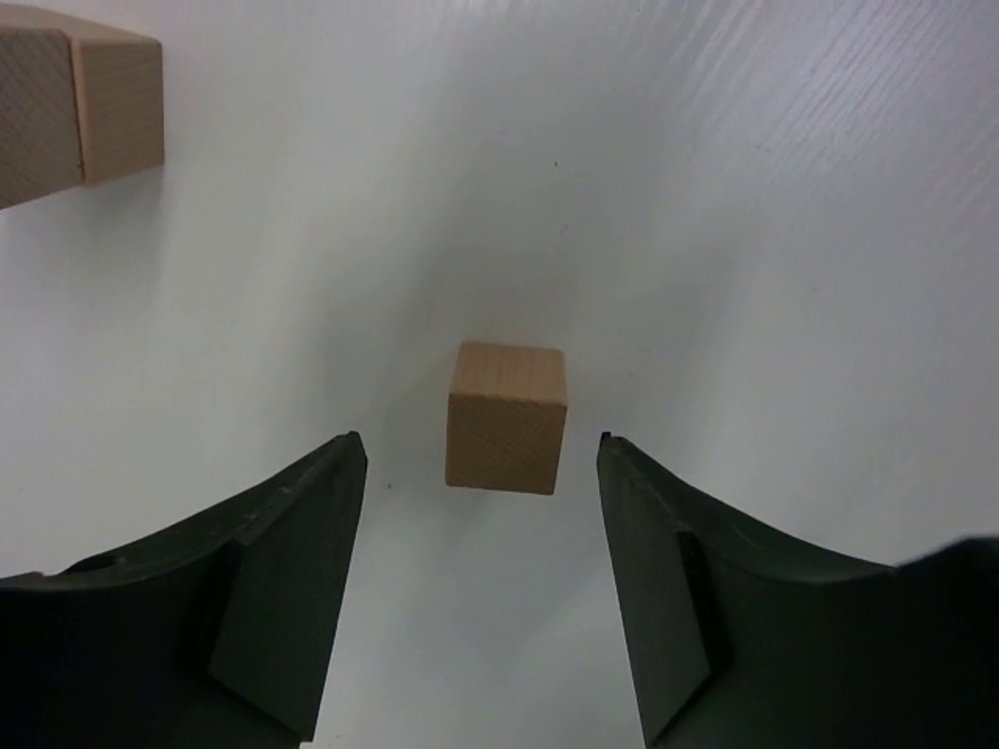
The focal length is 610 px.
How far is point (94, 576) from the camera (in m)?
0.067
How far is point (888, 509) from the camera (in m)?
0.196
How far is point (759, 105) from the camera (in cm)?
14.3
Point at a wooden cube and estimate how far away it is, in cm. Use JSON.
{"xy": [508, 404], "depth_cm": 15.1}
